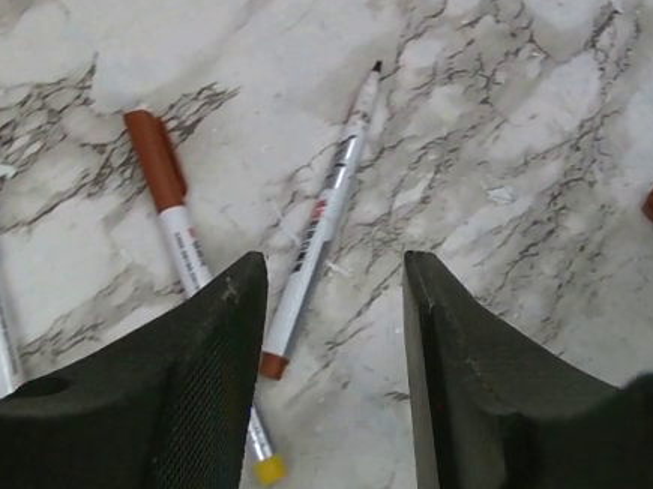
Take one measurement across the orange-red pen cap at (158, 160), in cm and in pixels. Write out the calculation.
True span ≈ 3.9 cm
Edges: (139, 111), (175, 205)
Apparent span = sqrt((175 - 139)^2 + (205 - 111)^2) = 101 px
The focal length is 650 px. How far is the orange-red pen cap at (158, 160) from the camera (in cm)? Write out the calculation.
Depth = focal length * true span / apparent span = 650 * 3.9 / 101 = 25.1 cm
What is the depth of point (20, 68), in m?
0.254
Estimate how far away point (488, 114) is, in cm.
28.0
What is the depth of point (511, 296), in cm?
25.2
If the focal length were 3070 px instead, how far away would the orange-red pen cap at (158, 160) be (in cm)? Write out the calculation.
Depth = focal length * true span / apparent span = 3070 * 3.9 / 101 = 118.5 cm
